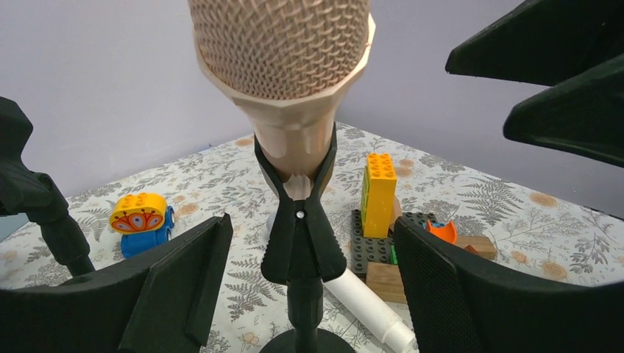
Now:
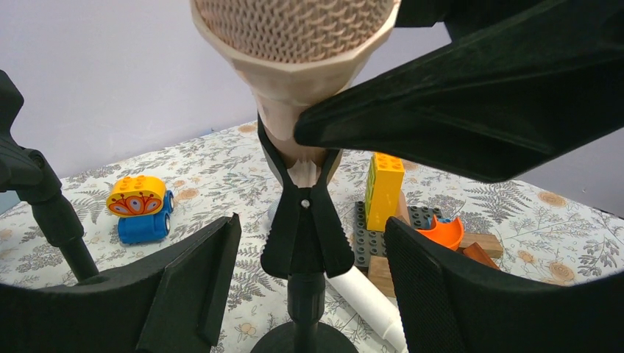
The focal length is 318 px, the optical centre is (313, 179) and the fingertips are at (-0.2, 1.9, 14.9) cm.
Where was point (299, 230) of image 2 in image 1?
[295, 239]
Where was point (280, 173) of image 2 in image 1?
[276, 187]
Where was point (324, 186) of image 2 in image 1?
[317, 198]
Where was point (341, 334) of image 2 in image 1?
[341, 339]
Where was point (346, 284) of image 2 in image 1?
[344, 290]
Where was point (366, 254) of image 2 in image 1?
[364, 261]
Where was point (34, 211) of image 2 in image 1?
[43, 231]
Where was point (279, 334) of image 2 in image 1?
[281, 342]
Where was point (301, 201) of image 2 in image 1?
[296, 212]
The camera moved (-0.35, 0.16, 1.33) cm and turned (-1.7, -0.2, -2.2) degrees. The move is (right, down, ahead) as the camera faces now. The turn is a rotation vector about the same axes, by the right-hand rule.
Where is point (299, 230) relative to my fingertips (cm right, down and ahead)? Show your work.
Match in image 1: (295, 239)
Lens distortion: small
Without the rotation = (295, 239) rotated by (1.7, 0.2, 2.2) degrees = (294, 229)
Parallax in x = 294 - 299 = -5 px, too small to triangulate
Depth by eye: about 12.6 cm
Right of the camera = (x - centre x) * depth / focal length = (299 - 313) * 12.6 / 318 = -0.6 cm
Down from the camera = (y - centre y) * depth / focal length = (230 - 179) * 12.6 / 318 = 2.0 cm
Offset = (right, down, depth) - fingertips = (-0.6, 2.0, 12.6) - (-0.2, 1.9, 14.9) = (-0.4, 0.1, -2.3) cm
Between the fingers? maybe
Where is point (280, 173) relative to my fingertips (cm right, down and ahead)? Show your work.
Match in image 1: (276, 187)
Lens distortion: small
Without the rotation = (276, 187) rotated by (1.7, 0.2, 2.2) degrees = (277, 176)
Parallax in x = 277 - 280 = -3 px, too small to triangulate
Depth by eye: about 13.3 cm
Right of the camera = (x - centre x) * depth / focal length = (280 - 313) * 13.3 / 318 = -1.4 cm
Down from the camera = (y - centre y) * depth / focal length = (173 - 179) * 13.3 / 318 = -0.3 cm
Offset = (right, down, depth) - fingertips = (-1.4, -0.3, 13.3) - (-0.2, 1.9, 14.9) = (-1.2, -2.2, -1.6) cm
Between the fingers? no
